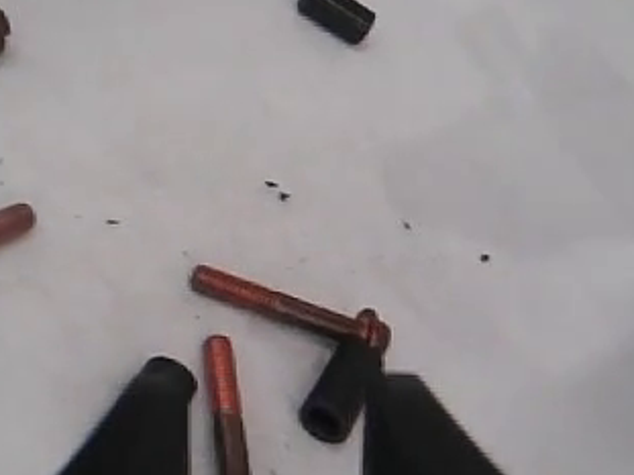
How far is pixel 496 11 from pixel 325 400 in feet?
1.03

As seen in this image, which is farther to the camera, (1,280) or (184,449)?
(1,280)

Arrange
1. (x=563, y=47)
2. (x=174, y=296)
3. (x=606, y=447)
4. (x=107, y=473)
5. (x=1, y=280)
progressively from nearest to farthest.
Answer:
(x=107, y=473) → (x=1, y=280) → (x=174, y=296) → (x=606, y=447) → (x=563, y=47)

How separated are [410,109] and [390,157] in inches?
1.56

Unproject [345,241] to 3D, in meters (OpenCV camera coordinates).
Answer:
(0.011, 0.002, 0.395)

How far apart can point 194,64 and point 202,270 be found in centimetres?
10.3

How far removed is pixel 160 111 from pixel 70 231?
7.2cm

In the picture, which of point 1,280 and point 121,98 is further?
point 121,98

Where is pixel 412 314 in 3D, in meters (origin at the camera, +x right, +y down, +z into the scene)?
(0.037, 0.030, 0.395)

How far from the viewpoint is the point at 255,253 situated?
1.200 feet

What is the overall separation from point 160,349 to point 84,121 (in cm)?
9.0

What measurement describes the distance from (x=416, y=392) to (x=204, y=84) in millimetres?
303

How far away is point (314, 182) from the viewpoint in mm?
404

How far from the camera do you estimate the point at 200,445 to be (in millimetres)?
311

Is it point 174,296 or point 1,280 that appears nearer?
point 1,280

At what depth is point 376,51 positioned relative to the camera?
0.48 meters

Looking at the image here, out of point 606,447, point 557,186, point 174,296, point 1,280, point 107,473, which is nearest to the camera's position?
point 107,473

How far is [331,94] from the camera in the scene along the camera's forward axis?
44.1cm

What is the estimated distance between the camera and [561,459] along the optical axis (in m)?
0.40

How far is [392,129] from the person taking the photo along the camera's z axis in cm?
45.2

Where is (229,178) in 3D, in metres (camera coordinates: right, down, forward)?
(-0.033, -0.022, 0.378)

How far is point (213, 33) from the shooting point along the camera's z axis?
0.42m

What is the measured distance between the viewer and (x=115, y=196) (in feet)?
1.13
